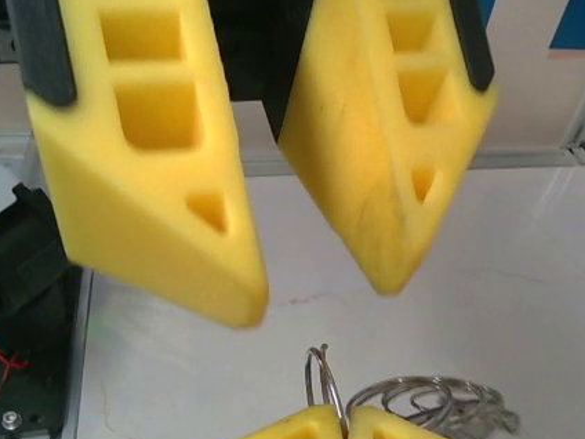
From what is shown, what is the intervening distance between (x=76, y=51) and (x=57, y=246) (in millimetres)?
375

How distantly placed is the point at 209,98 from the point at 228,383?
432 mm

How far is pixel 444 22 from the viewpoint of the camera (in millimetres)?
93

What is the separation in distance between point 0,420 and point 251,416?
192 millimetres

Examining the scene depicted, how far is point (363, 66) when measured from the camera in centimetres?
9.0

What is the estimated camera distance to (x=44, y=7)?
0.073 m

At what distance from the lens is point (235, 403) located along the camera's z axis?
0.462 meters

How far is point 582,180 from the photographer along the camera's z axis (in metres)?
0.741

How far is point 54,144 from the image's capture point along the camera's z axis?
0.070m

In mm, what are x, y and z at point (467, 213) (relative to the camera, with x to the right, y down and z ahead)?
(220, -8, 667)

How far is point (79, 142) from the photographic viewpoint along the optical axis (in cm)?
7.0

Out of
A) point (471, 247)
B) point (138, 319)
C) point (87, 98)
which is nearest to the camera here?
point (87, 98)

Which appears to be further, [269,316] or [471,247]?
[471,247]

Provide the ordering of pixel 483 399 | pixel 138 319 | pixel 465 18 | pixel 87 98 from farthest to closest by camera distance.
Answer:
pixel 138 319
pixel 483 399
pixel 465 18
pixel 87 98

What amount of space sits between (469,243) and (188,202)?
1.972 ft

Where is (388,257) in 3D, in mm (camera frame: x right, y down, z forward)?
(16, 6, 89)

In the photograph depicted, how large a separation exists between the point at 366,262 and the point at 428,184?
0.020 meters

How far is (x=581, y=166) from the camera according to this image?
0.768 meters

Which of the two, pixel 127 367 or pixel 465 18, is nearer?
pixel 465 18

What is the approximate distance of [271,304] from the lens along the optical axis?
0.543 m

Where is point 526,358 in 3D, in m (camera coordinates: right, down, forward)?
(0.233, 0.138, 0.515)

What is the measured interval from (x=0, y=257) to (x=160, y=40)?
356 mm

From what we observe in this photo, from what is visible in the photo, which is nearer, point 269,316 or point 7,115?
point 269,316
